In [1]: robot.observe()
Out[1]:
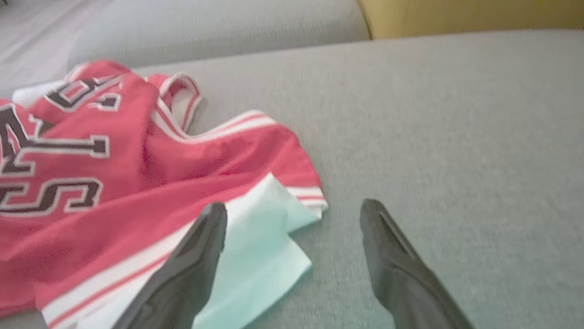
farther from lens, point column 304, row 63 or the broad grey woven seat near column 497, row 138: point column 304, row 63
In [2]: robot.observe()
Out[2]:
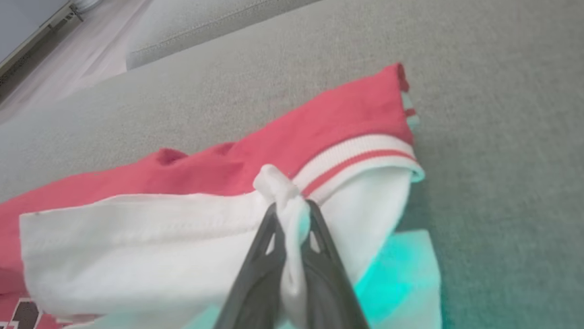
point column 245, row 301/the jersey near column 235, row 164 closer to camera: point column 245, row 301
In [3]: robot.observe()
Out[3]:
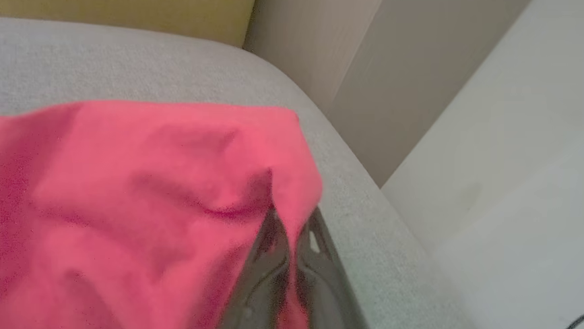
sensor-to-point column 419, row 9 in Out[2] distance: 24 centimeters
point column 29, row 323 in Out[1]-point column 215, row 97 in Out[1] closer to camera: point column 29, row 323 in Out[1]
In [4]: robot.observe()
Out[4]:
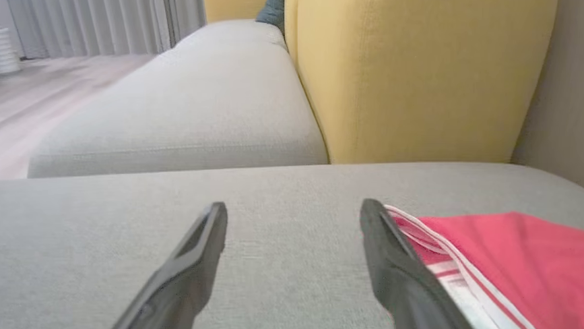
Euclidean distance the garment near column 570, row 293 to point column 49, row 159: 72 centimeters
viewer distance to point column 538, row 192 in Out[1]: 20 centimeters
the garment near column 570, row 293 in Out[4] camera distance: 19 centimeters
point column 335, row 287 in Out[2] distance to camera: 7 centimeters
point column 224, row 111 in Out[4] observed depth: 68 centimeters
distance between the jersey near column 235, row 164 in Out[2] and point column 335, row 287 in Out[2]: 10 centimeters
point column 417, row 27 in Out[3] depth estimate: 37 centimeters
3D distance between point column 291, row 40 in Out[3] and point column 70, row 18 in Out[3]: 25 centimeters
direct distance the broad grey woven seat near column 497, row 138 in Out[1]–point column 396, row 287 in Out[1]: 21 centimeters
